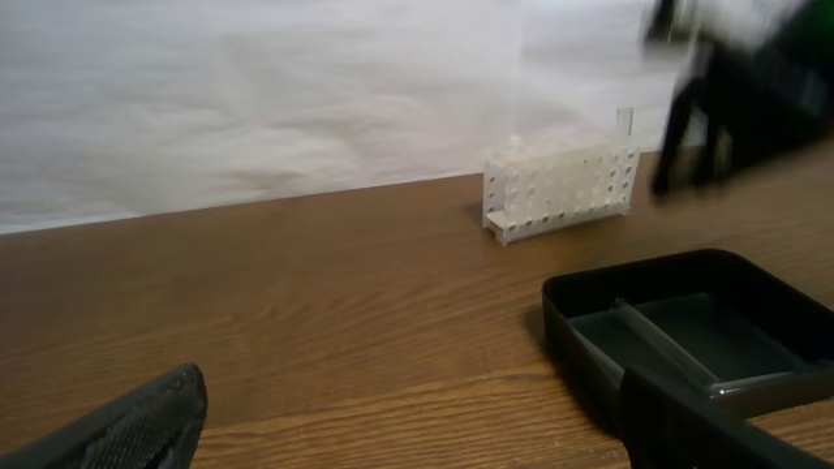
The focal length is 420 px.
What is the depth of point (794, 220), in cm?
48.7
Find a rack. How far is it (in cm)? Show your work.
Location: (560, 194)
Edges: (483, 198), (638, 157)
Apparent size = √((638 - 483)² + (198 - 157)²) = 160 px
True size ≈ 18.5 cm
Depth = focal length × true size / apparent size = 420 × 18.5 / 160 = 48.6 cm
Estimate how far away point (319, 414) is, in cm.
30.0
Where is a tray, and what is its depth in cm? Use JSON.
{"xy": [691, 331], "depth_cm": 34.5}
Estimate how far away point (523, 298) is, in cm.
39.7
